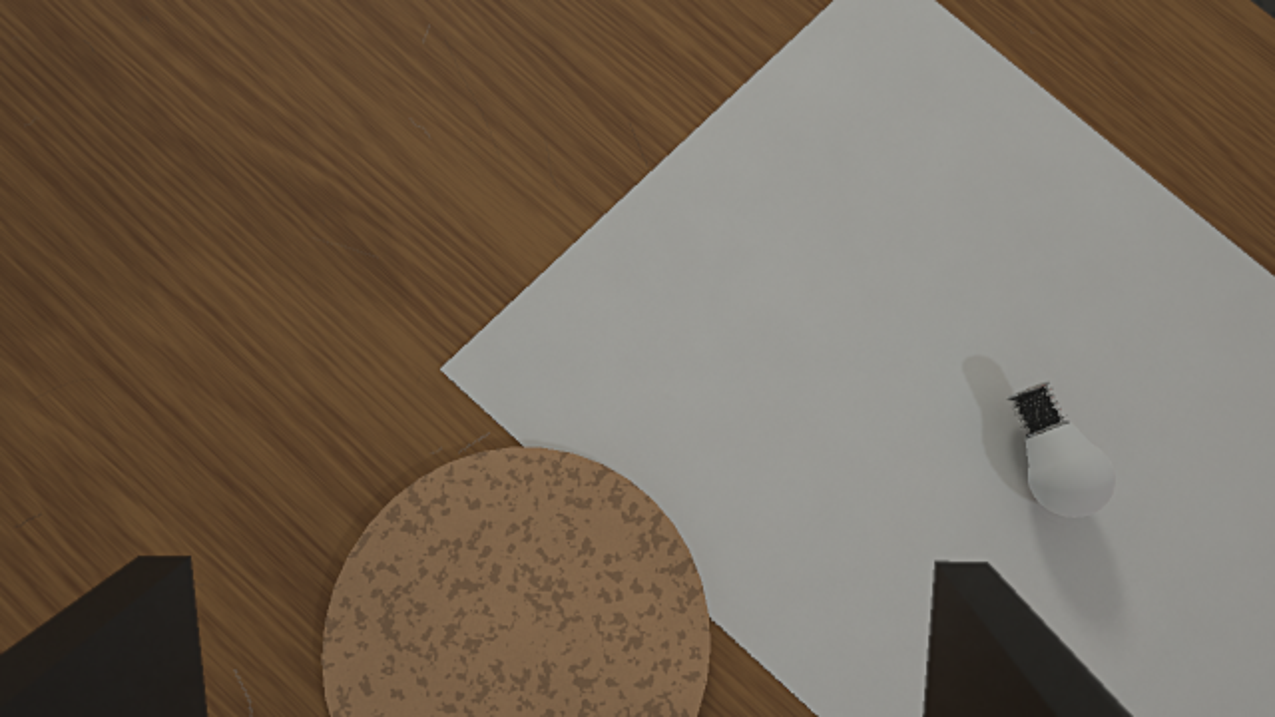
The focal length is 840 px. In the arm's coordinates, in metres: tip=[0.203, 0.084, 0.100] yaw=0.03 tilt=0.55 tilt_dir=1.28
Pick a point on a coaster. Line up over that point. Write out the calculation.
Coaster: at (518, 598)
Going straight down, the gripper lands at: (517, 641)
Offset right in the image ≈ 0.000 m
Offset up in the image ≈ 0.011 m
Image right, in the arm's axes = (cos(yaw), sin(yaw)) = (cos(0.03), sin(0.03)) = (1.000, 0.030)
Image up, in the arm's axes = (-sin(yaw), cos(yaw)) = (-0.030, 1.000)
Move = offset right · image right + offset up · image up = 0.000 · (1.000, 0.030) + 0.011 · (-0.030, 1.000) = (0.000, 0.011) m
New position = tip + move = (0.203, 0.084) + (0.000, 0.011) = (0.203, 0.095) m
Length of the move = √(0.000² + 0.011²) = 0.011 m
Lined up before moving (within 0.02 m)? 0.011 < 0.02, so yes
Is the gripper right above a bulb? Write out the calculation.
Bulb: at (1062, 459)
Going straight down, the gripper lands at: (517, 641)
Offset right in the image ≈ 0.157 m
Offset up in the image ≈ 0.052 m
Image right, in the arm's axes = (cos(yaw), sin(yaw)) = (cos(0.03), sin(0.03)) = (1.000, 0.030)
Image up, in the arm's axes = (-sin(yaw), cos(yaw)) = (-0.030, 1.000)
Move = offset right · image right + offset up · image up = 0.157 · (1.000, 0.030) + 0.052 · (-0.030, 1.000) = (0.155, 0.057) m
New position = tip + move = (0.203, 0.084) + (0.155, 0.057) = (0.358, 0.141) m
Length of the move = √(0.155² + 0.057²) = 0.165 m
Lined up (within 0.02 m)? 0.165 ≥ 0.02, so no
